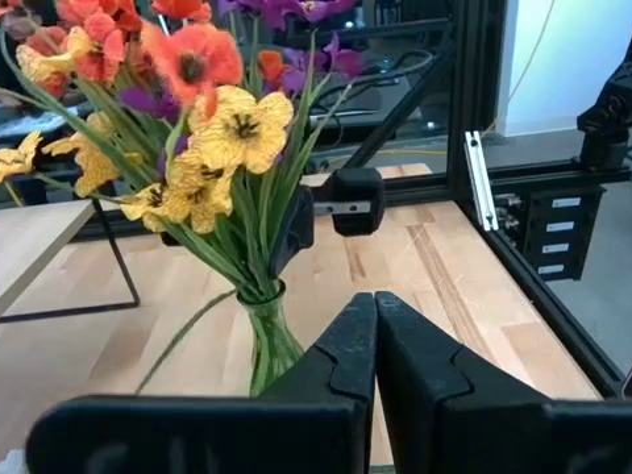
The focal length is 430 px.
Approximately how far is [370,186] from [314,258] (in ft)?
0.861

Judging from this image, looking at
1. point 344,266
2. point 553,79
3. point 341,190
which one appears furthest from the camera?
point 553,79

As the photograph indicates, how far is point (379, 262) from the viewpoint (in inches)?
22.67

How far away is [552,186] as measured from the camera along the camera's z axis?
0.714m

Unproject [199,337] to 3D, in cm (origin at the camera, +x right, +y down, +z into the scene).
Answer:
(-13.0, 11.3, 47.7)

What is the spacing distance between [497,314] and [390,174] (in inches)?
16.05

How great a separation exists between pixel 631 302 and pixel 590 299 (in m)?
0.160

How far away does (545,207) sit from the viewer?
719 millimetres

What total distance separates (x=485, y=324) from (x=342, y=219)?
0.205m

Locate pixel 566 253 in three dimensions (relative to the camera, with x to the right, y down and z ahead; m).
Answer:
(0.455, 0.030, 0.761)

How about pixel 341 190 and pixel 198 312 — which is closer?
pixel 341 190

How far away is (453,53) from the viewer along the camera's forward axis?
60.8 cm

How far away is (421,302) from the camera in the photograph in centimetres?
49.3

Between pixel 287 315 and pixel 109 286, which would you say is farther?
pixel 109 286

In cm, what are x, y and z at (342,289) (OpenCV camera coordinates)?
(3.4, 6.5, 53.0)

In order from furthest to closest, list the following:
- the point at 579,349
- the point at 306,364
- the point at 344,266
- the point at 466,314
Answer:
1. the point at 344,266
2. the point at 466,314
3. the point at 579,349
4. the point at 306,364

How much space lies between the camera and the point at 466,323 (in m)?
0.455

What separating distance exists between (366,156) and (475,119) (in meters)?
0.176

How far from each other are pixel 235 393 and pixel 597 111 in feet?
2.330

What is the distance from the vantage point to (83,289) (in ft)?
1.919

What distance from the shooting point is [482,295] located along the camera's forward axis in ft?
1.618

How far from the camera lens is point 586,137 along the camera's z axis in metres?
0.724

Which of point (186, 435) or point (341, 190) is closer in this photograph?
point (186, 435)
